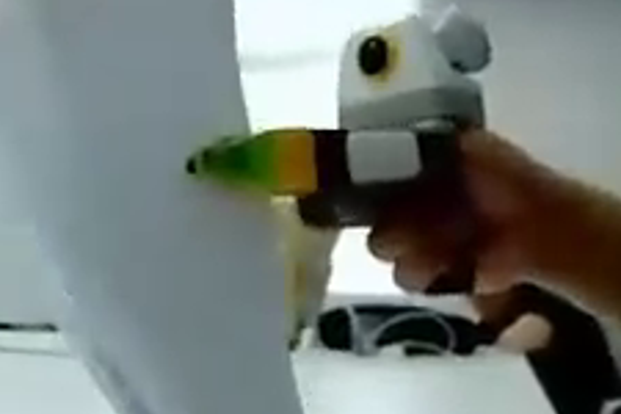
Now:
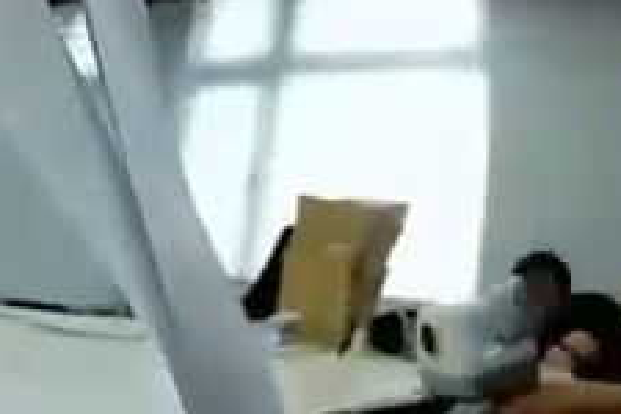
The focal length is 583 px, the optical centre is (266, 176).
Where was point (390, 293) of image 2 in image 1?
[336, 290]
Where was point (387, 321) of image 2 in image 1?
[335, 317]
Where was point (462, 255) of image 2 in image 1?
hidden
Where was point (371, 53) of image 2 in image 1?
[305, 50]
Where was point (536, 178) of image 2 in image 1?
hidden
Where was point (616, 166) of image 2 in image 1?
[558, 148]
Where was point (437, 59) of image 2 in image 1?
hidden
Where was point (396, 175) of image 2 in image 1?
hidden
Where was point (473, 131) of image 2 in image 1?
hidden
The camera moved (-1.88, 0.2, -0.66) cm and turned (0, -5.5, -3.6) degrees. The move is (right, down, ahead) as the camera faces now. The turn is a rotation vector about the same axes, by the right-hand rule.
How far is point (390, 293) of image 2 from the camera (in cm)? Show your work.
In image 1: (336, 290)
Lens distortion: small
Corrected for the turn = (336, 290) rotated by (0, 5.5, 3.6) degrees = (386, 298)
Parallax in y = 298 - 293 = 5 px, too small to triangulate
Depth ≈ 253.6 cm
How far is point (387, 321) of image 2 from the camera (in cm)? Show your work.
In image 1: (335, 317)
Lens distortion: small
Corrected for the turn = (335, 317) rotated by (0, 5.5, 3.6) degrees = (383, 325)
Parallax in x = 383 - 387 = -4 px, too small to triangulate
Depth ≈ 155.5 cm
